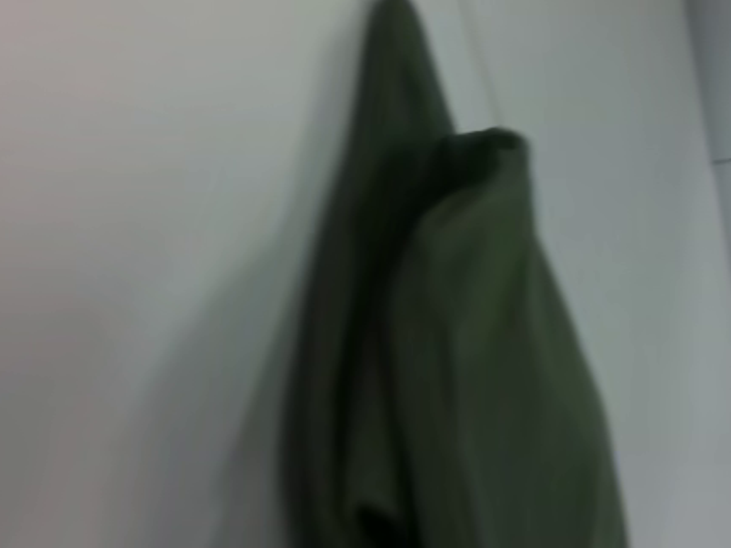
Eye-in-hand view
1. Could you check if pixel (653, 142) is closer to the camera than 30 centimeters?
no
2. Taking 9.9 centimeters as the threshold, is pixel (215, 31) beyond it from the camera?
yes
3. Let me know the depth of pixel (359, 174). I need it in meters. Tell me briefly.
From the viewpoint of this photo, pixel (359, 174) is 0.25 meters away.
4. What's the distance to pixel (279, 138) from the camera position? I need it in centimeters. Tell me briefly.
Relative to the camera, pixel (279, 138) sits at a depth of 22 centimeters.
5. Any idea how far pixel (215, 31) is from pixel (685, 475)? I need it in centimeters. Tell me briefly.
Pixel (685, 475) lies at a distance from pixel (215, 31) of about 55 centimeters.
